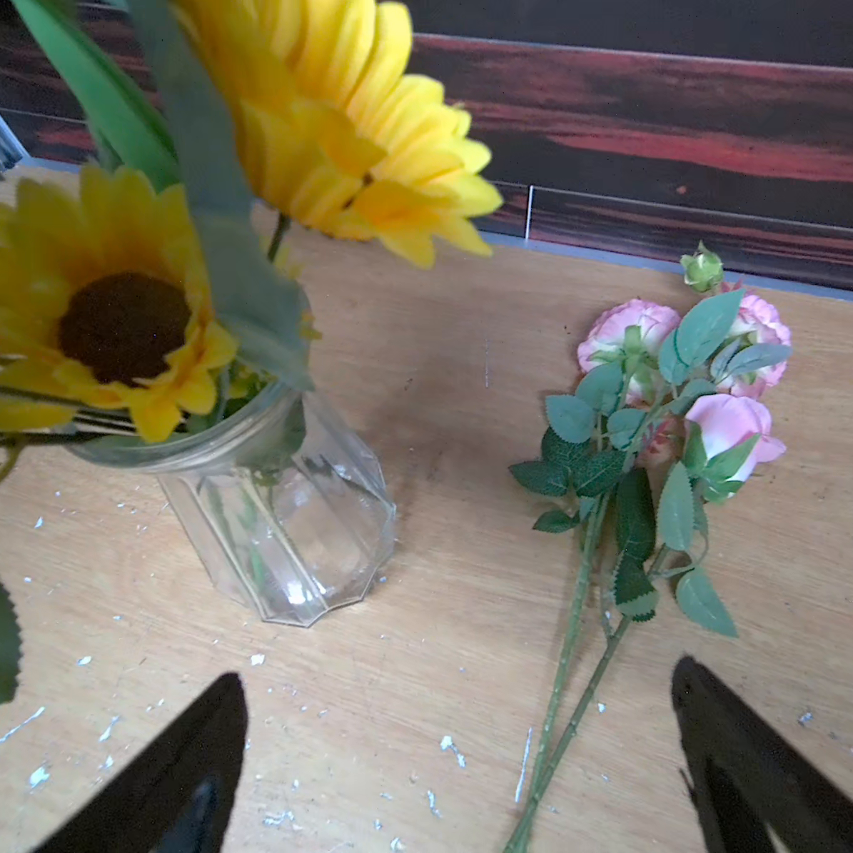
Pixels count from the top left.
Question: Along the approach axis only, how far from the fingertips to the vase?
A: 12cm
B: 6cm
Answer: A

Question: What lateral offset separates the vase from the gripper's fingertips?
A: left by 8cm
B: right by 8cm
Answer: A

